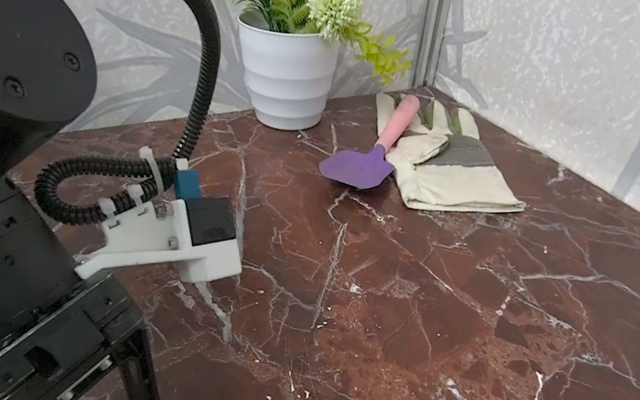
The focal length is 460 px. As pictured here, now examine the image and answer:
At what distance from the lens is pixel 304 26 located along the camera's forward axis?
1.884 feet

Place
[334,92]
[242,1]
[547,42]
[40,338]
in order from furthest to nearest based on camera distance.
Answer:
[334,92] → [547,42] → [242,1] → [40,338]

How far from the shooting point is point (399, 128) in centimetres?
60.0

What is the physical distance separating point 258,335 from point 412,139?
347 mm

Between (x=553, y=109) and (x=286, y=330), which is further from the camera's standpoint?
(x=553, y=109)

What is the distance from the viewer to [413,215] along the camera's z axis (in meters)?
0.481

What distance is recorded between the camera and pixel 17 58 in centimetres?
15.1

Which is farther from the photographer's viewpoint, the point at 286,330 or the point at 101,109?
the point at 101,109

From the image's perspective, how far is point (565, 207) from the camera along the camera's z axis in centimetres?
51.4

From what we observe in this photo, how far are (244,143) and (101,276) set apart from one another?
0.395 metres

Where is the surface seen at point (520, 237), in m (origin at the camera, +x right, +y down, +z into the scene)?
(0.203, 0.038, 0.462)

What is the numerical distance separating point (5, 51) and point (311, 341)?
250 millimetres

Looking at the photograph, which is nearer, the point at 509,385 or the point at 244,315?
the point at 509,385

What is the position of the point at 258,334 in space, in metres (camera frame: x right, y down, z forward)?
(-0.046, 0.097, 0.334)

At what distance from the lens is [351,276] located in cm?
39.6

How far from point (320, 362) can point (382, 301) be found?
8.2cm

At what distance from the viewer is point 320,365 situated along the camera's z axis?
0.314 meters

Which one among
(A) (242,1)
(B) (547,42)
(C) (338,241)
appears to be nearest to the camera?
(C) (338,241)

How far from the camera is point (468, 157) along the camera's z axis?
58.1 cm

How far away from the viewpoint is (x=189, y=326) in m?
0.337

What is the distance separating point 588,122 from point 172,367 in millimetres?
578

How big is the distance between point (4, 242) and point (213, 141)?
40.2cm

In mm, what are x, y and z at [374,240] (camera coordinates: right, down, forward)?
(52, 39, 441)
